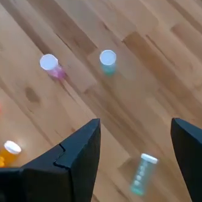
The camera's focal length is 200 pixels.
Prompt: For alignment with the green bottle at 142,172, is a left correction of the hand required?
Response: no

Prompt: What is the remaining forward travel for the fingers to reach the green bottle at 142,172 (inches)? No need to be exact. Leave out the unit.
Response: 7

